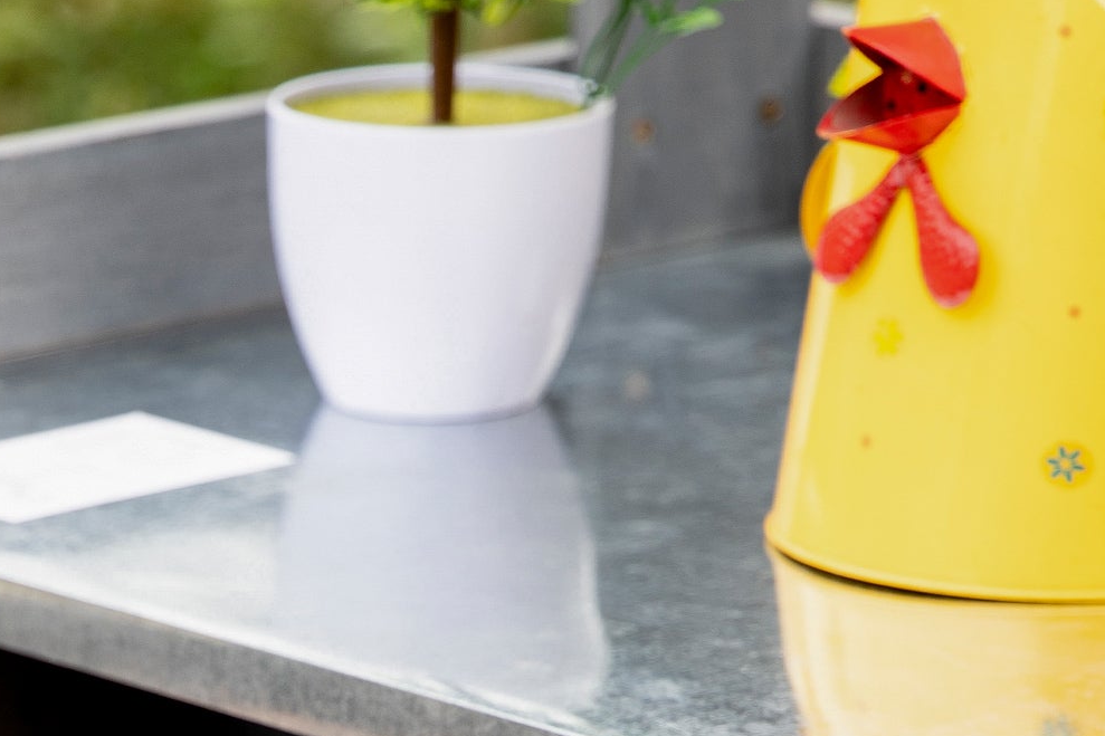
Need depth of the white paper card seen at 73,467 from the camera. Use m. 1.38
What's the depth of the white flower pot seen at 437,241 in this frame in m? 1.43
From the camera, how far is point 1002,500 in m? 1.29
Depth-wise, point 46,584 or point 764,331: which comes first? point 46,584
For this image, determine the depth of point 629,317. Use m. 1.57
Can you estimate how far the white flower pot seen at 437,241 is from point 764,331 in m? 0.14
